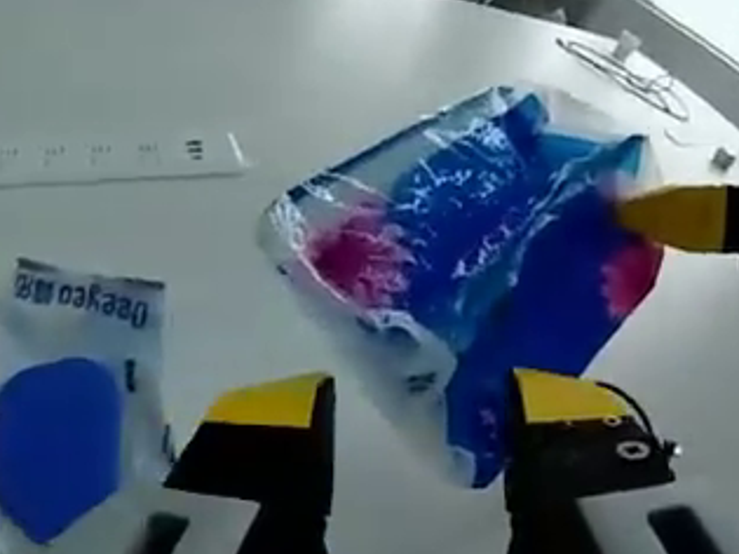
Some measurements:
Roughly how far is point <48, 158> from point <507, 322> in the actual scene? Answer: 14.6 inches
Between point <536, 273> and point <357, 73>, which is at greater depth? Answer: Point <357, 73>
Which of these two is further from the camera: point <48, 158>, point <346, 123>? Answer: Point <346, 123>
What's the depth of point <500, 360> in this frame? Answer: 6.0 inches
